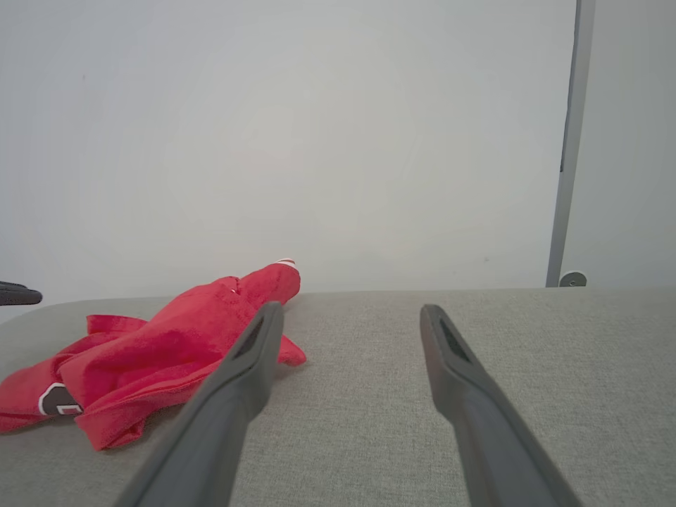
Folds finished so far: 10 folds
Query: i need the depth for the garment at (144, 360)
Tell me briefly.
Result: About 26.1 cm from the camera.
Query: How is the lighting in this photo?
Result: The lighting is soft and even, with no harsh shadows.
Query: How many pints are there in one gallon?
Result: There are eight pints in one gallon.
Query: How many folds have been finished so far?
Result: 10 folds
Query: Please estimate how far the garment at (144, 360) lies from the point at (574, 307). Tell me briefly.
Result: approx 39.0 cm
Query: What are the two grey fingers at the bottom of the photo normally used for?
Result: gripping and picking things up
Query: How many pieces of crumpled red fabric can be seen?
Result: just one
